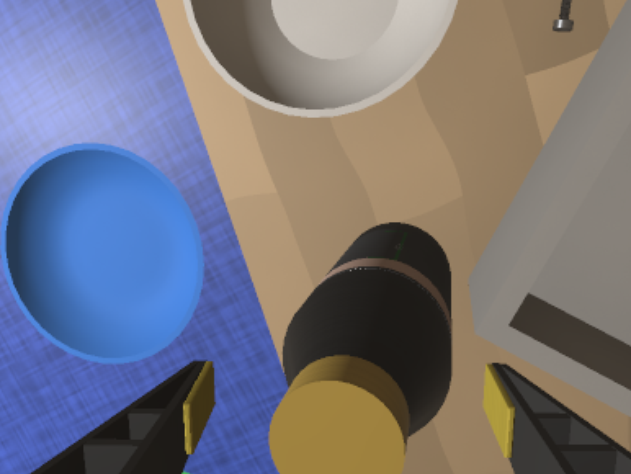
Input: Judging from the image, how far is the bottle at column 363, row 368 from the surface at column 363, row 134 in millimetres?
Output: 139mm
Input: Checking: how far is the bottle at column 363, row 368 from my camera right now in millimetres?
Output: 124mm
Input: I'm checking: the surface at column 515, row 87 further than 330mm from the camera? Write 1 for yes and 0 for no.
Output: 0
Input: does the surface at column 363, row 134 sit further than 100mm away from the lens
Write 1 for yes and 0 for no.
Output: 1
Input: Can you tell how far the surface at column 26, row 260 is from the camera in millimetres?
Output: 280mm
